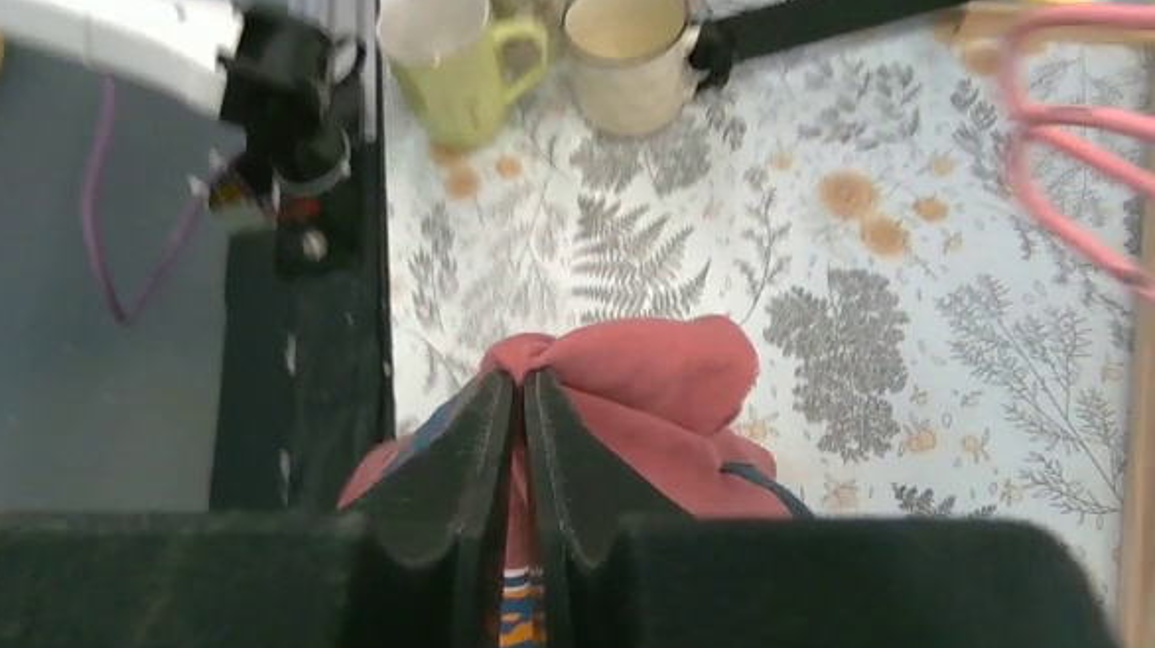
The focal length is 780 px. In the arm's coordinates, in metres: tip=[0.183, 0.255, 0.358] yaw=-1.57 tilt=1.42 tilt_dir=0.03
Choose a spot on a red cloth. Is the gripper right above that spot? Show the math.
Red cloth: pixel (657, 387)
Spot straight below the gripper: (625, 631)
Gap right in the picture ≈ 0.027 m
Gap up in the picture ≈ 0.006 m
Picture right, in the arm's axes = (cos(yaw), sin(yaw)) = (cos(-1.57), sin(-1.57)) = (0.001, -1.000)
Picture up, in the arm's axes = (-sin(yaw), cos(yaw)) = (1.000, 0.001)
Move = gap right × picture right + gap up × picture up = 0.027 × (0.001, -1.000) + 0.006 × (1.000, 0.001) = (0.006, -0.027) m
Goal = tip + move = (0.183, 0.255) + (0.006, -0.027) = (0.189, 0.228) m
Distance to move = √(0.006² + (-0.027)²) = 0.028 m
Lined up (within 0.02 m)? 0.028 ≥ 0.02, so no
